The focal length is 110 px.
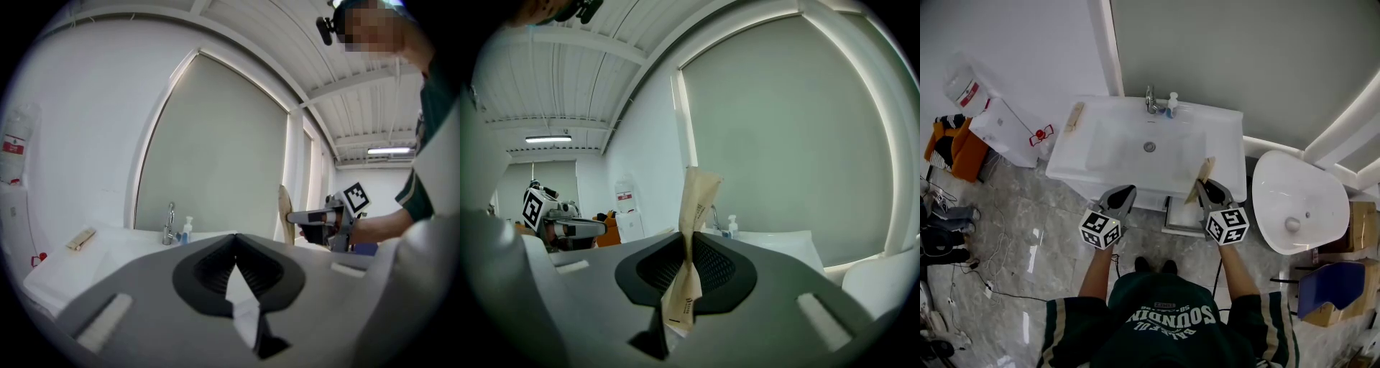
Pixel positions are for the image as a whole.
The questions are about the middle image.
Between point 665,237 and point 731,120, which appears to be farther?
point 731,120

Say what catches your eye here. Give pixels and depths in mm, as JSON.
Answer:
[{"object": "slim tan paper packet", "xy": [696, 209], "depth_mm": 114}]

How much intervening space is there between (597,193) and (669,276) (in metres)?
4.394

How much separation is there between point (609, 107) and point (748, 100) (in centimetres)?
254.7

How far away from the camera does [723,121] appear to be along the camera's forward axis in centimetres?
76.3

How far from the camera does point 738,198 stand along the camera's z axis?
73.8 cm

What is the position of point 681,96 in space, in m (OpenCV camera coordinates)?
(-0.100, -0.864, 0.949)

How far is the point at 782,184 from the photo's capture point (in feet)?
1.809

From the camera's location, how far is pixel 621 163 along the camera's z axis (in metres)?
1.887

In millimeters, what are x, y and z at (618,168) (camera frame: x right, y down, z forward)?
(-1572, -280, 2077)

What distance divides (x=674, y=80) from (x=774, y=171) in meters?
1.283

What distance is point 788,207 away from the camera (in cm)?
53.0

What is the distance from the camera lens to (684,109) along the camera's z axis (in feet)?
3.124

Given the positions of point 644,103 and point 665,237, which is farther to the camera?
point 644,103

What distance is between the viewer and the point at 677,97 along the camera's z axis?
89.7 centimetres

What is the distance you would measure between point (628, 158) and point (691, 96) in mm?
1346

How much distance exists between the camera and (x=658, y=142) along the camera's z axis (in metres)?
1.034
